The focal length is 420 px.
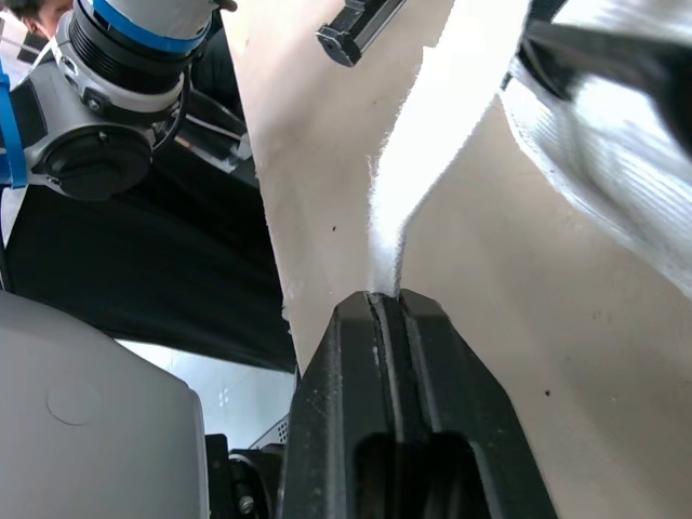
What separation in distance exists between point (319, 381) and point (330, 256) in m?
0.114

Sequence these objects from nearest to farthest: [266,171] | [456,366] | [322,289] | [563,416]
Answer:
[456,366], [563,416], [322,289], [266,171]

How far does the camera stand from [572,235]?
102 millimetres

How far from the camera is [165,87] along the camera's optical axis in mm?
223

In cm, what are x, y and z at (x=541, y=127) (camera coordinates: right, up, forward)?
(4.8, 3.3, 10.3)

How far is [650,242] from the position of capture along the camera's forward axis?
8.6 centimetres

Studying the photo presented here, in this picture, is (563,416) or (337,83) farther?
(337,83)

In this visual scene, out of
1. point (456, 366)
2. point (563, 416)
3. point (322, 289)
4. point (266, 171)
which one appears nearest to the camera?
point (456, 366)

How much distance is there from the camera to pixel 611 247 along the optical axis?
94 millimetres

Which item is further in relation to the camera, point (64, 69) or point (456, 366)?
point (64, 69)

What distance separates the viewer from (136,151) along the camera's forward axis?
24.0 cm

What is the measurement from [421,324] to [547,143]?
0.063m

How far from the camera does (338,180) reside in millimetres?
186

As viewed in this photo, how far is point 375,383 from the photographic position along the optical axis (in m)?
0.061

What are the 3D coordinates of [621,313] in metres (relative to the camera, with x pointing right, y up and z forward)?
(0.058, -0.011, 0.089)

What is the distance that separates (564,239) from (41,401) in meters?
0.187

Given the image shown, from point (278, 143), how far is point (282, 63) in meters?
0.073

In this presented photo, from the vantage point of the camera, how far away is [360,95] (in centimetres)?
19.5

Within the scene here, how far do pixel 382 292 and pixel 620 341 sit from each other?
51mm

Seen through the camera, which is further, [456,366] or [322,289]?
[322,289]

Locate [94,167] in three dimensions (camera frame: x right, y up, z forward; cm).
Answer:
(-14.0, 5.2, 23.3)

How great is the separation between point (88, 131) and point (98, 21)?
2.20 inches

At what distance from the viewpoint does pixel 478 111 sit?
7.6 centimetres
